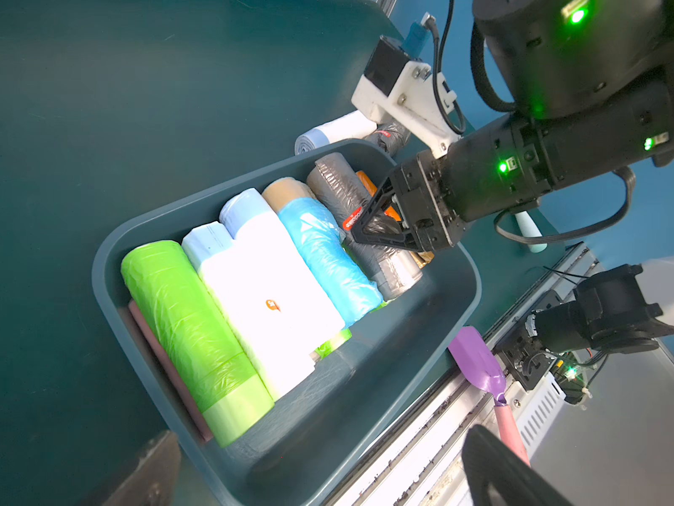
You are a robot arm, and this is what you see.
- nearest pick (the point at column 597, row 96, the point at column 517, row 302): The point at column 597, row 96.
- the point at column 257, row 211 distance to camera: 25.1 centimeters.
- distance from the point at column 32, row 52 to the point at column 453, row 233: 49.0 centimeters.
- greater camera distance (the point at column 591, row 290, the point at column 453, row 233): The point at column 591, row 290.
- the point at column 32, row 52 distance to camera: 31.8 centimeters.
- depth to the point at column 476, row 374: 35.2 centimeters.
